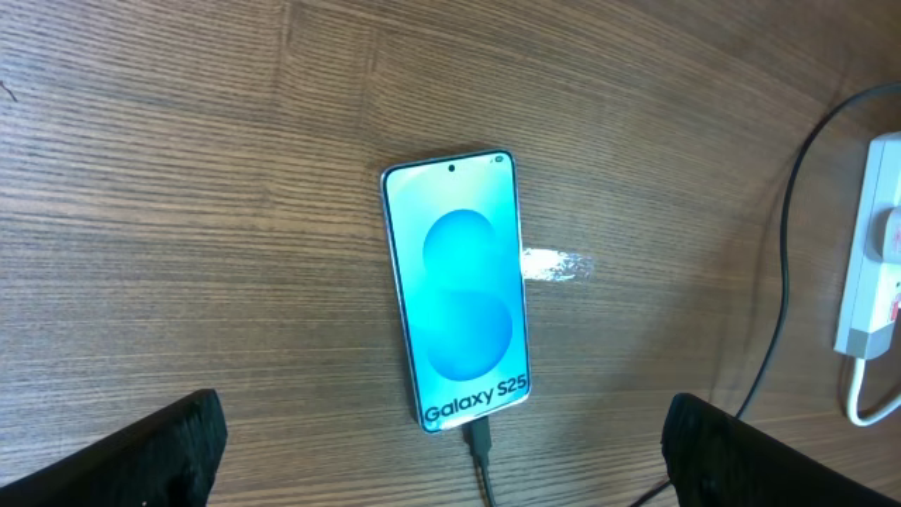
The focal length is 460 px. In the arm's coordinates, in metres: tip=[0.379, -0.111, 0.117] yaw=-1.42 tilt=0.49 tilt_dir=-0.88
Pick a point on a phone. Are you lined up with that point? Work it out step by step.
Phone: at (452, 203)
Going straight down, the gripper lands at: (329, 271)
Offset right in the picture ≈ 0.058 m
Offset up in the picture ≈ 0.031 m
Picture right, in the arm's axes = (cos(yaw), sin(yaw)) = (cos(-1.42), sin(-1.42)) = (0.150, -0.989)
Picture up, in the arm's axes = (-sin(yaw), cos(yaw)) = (0.989, 0.150)
Move = offset right * picture right + offset up * picture up = 0.058 * (0.150, -0.989) + 0.031 * (0.989, 0.150) = (0.039, -0.053) m
New position = tip + move = (0.379, -0.111) + (0.039, -0.053) = (0.418, -0.164) m
Length of the move = sqrt(0.039^2 + (-0.053)^2) = 0.066 m
Lined up (within 0.02 m)? 0.066 >= 0.02, so no
